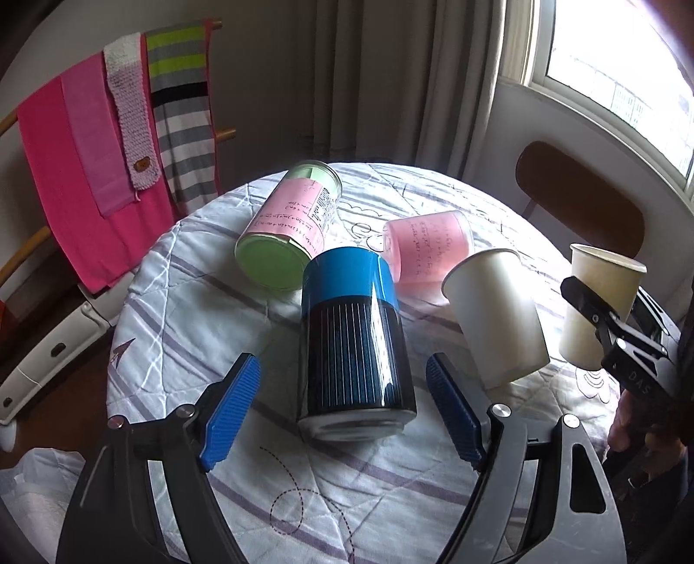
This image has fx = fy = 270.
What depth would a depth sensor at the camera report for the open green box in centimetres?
Open green box not found
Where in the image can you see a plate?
Can't see any plate
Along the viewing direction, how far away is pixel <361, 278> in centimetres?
15.8
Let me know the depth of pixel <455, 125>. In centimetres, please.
64.9
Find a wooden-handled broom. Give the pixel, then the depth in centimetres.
No wooden-handled broom visible
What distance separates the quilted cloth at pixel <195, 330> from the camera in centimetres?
19.3
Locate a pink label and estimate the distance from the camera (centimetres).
<289, 226>, 18.7 cm
